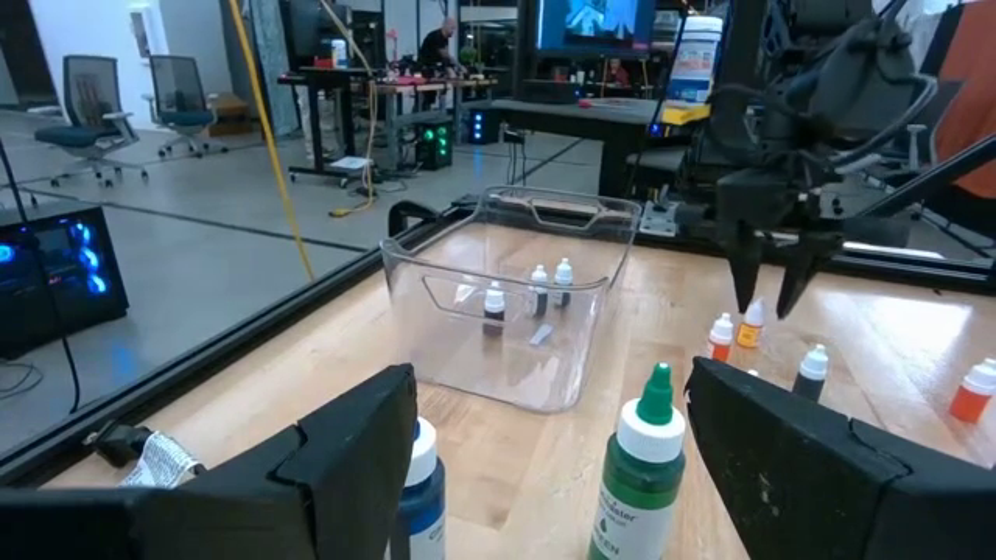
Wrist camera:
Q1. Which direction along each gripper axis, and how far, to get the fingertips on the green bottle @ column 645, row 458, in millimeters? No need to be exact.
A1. 49 mm right, 84 mm down and 76 mm forward in the gripper frame.

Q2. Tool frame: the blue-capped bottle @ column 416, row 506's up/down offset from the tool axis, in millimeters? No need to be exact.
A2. Offset is 99 mm down.

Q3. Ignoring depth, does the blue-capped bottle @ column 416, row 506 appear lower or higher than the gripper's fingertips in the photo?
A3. The blue-capped bottle @ column 416, row 506 is lower in the photo.

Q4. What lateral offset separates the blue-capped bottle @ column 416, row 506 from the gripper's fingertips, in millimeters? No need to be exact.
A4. 45 mm left to line up with the blue-capped bottle @ column 416, row 506.

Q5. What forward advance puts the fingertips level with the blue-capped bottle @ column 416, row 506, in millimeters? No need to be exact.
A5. Around 64 mm forward.

